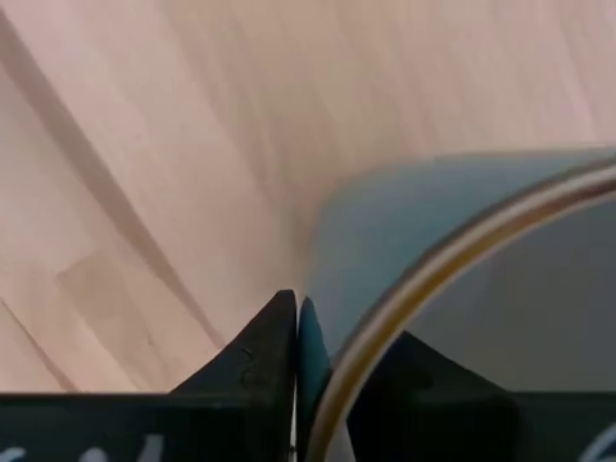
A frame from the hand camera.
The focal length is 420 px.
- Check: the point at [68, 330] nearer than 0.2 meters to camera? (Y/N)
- N.
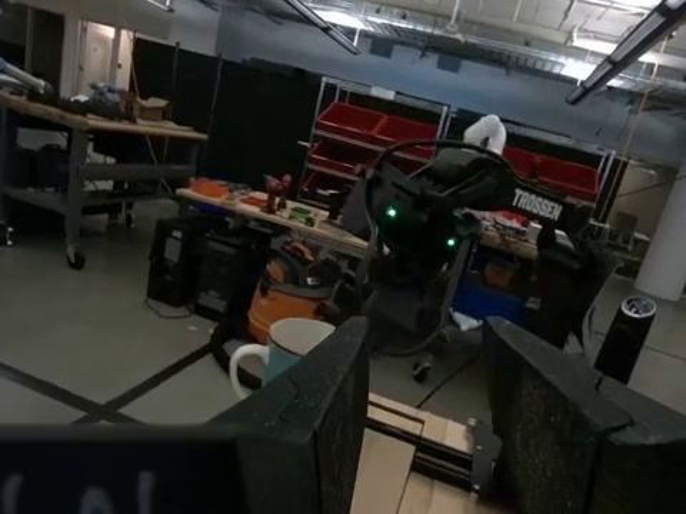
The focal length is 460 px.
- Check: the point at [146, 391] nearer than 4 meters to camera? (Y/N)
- Y.
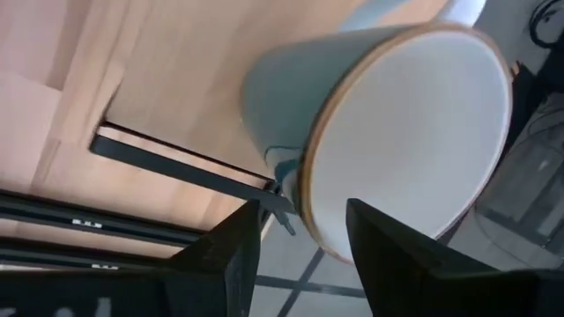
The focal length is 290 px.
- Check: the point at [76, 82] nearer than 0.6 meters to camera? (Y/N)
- Y.
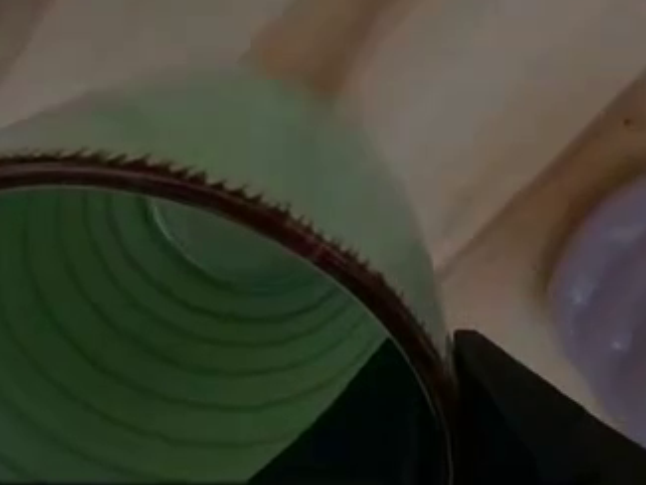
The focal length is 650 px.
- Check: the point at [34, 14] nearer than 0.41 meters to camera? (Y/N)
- Y.
